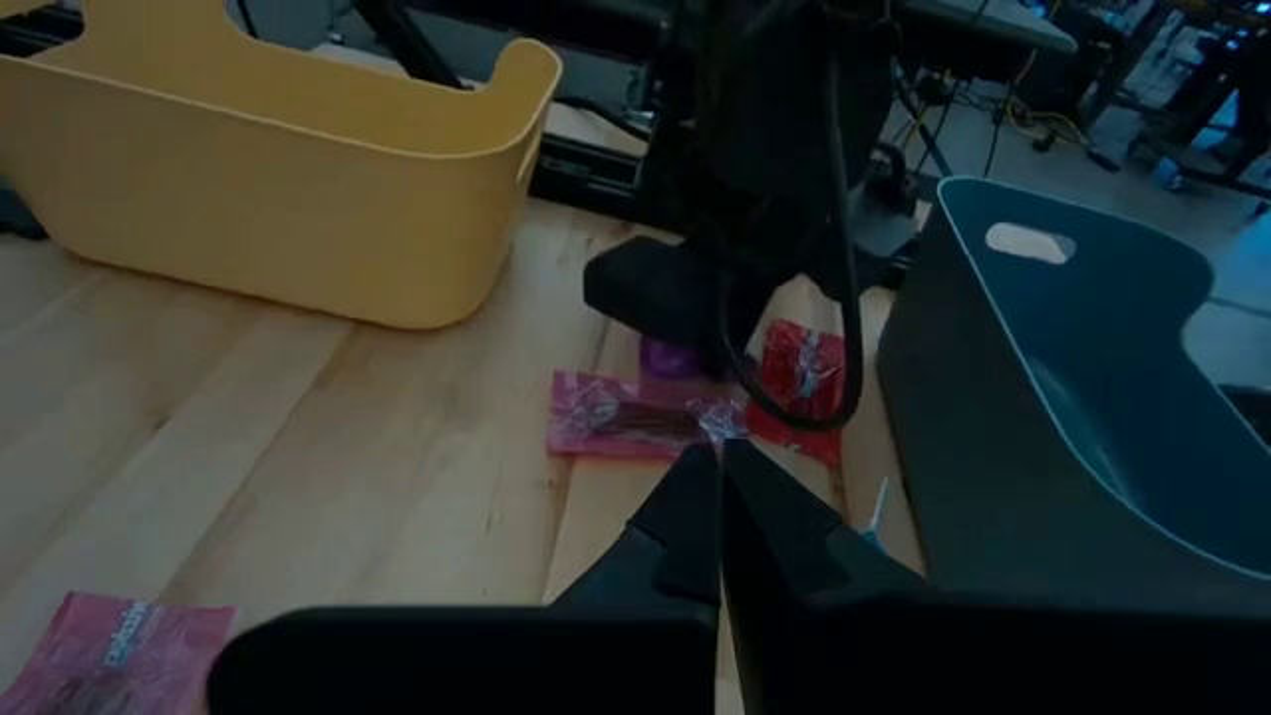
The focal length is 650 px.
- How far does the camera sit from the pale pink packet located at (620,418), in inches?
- Approx. 13.6 inches
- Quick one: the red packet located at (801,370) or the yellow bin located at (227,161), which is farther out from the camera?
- The red packet
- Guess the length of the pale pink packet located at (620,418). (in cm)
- Approx. 10.7 centimeters
